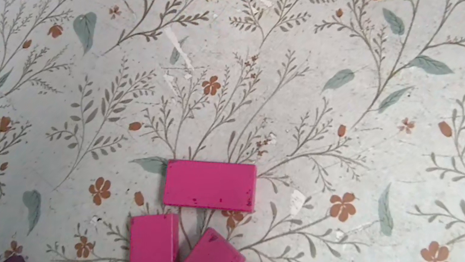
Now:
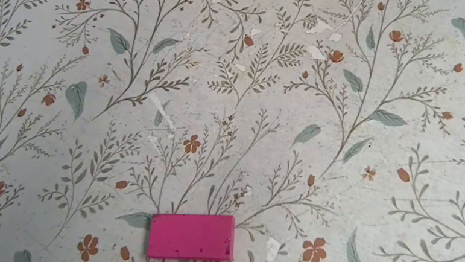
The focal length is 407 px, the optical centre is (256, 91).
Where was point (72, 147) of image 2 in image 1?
[81, 84]
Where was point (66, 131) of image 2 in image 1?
[74, 66]
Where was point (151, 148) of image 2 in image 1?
[166, 88]
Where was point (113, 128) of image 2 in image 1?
[125, 65]
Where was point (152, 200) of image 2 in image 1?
[167, 144]
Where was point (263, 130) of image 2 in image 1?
[290, 73]
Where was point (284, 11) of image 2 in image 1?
out of view
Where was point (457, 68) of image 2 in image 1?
out of view
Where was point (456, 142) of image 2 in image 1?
out of view
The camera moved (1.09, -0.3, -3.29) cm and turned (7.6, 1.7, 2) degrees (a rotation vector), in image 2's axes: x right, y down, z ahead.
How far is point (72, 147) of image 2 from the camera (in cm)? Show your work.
Same point in image 1: (81, 84)
Lens distortion: small
Without the rotation = (81, 84) rotated by (-7.6, -1.7, -2) degrees = (66, 145)
Parallax in x = 66 - 72 = -6 px, too small to triangulate
Estimated depth: about 33.7 cm
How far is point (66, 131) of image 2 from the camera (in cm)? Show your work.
Same point in image 1: (74, 66)
Lens distortion: small
Without the rotation = (74, 66) rotated by (-7.6, -1.7, -2) degrees = (59, 127)
Parallax in x = 59 - 66 = -7 px, too small to triangulate
Estimated depth: about 34.3 cm
